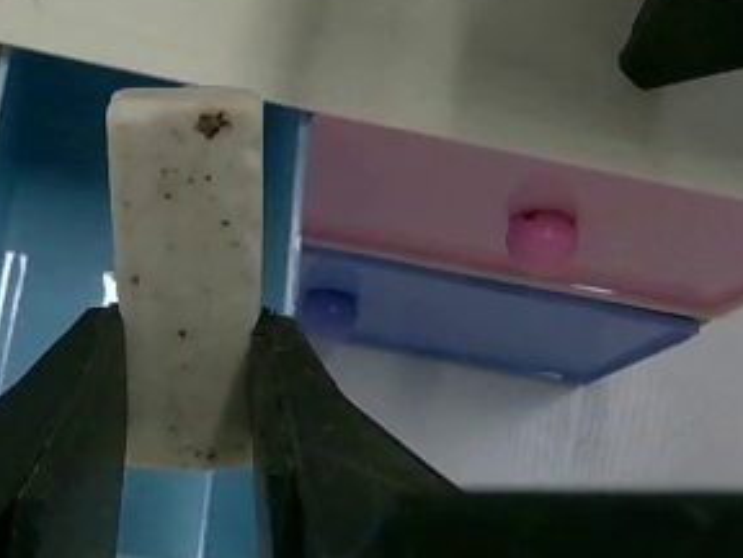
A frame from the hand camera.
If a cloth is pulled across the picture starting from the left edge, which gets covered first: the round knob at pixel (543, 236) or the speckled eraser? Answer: the speckled eraser
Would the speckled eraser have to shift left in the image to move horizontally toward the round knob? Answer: no
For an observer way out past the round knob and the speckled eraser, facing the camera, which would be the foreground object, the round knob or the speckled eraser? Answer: the round knob
